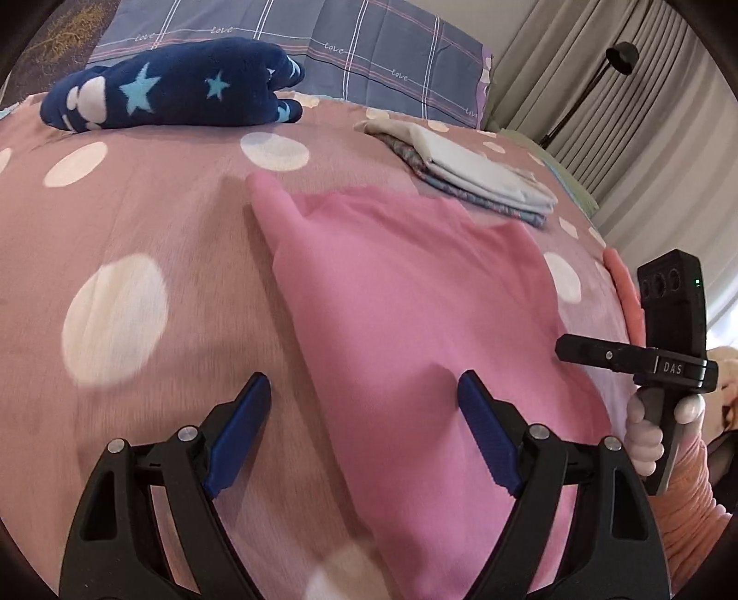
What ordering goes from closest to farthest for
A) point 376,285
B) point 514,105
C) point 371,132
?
point 376,285
point 371,132
point 514,105

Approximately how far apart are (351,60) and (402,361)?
936 mm

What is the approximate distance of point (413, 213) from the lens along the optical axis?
207 millimetres

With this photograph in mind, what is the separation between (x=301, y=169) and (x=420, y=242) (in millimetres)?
117

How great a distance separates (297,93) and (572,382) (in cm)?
78.7

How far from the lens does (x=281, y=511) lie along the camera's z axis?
3.09 inches

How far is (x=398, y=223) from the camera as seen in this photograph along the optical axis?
0.628 ft

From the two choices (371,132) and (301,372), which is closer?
(301,372)

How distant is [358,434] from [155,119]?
1.043ft

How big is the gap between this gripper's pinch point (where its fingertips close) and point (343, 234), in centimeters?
7.7

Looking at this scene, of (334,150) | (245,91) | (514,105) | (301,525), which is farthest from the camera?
(514,105)

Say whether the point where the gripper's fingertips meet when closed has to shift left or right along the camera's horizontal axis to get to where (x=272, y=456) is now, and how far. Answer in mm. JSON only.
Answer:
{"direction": "left", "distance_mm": 35}

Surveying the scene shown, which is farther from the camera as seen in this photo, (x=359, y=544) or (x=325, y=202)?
(x=325, y=202)

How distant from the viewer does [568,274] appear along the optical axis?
0.930 feet

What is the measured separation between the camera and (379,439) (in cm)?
8.9

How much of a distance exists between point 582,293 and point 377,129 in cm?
35.7

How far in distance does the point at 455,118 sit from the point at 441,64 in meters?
0.235

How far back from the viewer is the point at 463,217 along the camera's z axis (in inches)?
9.48

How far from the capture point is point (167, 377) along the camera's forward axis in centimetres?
9.0

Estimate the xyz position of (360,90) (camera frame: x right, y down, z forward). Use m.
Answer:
(-0.015, -0.645, 0.702)

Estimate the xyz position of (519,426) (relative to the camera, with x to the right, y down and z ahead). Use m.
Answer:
(0.048, 0.040, 0.074)

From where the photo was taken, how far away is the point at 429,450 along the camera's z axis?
92mm

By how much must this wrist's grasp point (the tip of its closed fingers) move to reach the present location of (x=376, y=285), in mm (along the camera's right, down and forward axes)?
(5, -42, 1)

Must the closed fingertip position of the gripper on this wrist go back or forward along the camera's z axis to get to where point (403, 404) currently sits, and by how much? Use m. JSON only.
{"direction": "back", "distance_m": 0.032}

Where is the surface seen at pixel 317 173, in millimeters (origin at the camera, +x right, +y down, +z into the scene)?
(-40, -105, 219)

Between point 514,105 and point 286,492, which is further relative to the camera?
point 514,105

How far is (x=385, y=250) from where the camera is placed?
0.163 m
